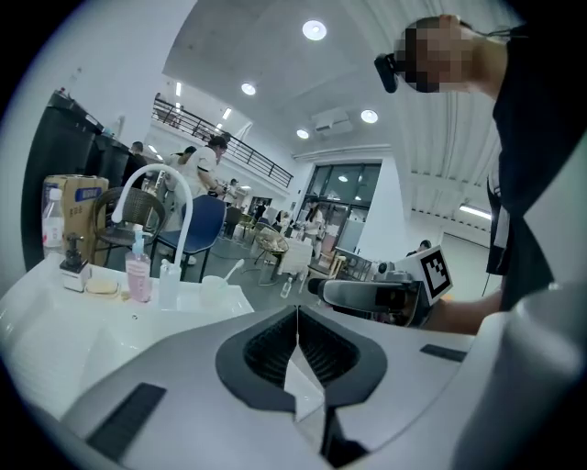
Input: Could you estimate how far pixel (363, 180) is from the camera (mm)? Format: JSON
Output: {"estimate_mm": 4713}
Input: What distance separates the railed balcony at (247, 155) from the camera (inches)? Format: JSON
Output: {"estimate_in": 209.5}
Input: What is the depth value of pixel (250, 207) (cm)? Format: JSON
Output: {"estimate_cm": 616.9}
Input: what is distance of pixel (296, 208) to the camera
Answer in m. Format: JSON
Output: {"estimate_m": 6.258}
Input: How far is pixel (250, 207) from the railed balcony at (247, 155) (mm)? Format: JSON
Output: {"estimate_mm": 2297}
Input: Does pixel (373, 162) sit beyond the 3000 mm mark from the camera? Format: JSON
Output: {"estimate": true}
